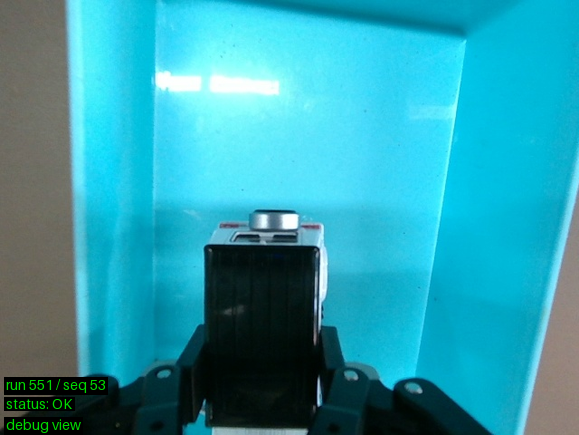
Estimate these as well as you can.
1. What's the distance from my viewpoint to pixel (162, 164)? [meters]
0.236 metres.
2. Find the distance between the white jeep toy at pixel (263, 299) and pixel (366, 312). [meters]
0.182 metres.
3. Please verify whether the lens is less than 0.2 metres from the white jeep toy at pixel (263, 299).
Yes.
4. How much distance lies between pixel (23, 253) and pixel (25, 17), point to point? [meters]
0.149 metres.
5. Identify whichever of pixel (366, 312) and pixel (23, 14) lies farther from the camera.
Pixel (366, 312).
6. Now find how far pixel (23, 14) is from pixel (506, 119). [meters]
0.305 metres.
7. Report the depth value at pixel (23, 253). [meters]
0.235 metres.
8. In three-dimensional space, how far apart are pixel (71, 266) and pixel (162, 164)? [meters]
0.096 metres.
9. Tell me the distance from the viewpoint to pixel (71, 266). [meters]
0.241 metres.
